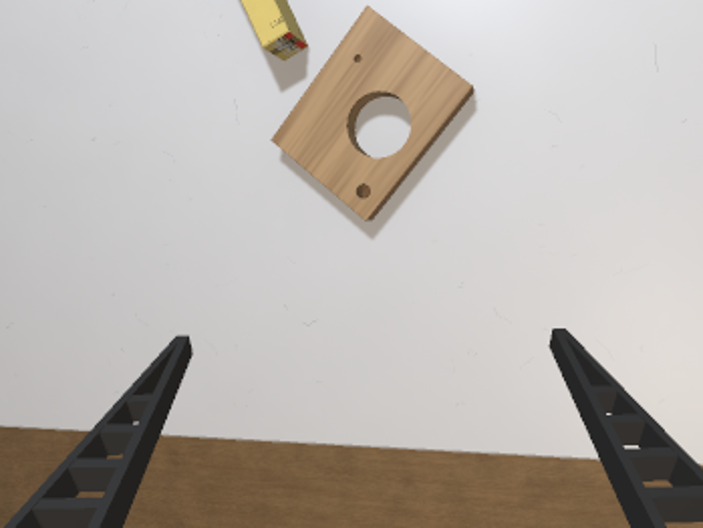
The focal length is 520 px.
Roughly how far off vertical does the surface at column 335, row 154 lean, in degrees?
90 deg.
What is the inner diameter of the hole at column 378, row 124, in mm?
38 millimeters.
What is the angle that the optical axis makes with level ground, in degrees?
72 deg.
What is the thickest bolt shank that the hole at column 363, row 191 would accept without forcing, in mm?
9 millimeters.
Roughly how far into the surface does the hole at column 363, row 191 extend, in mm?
11 millimeters.
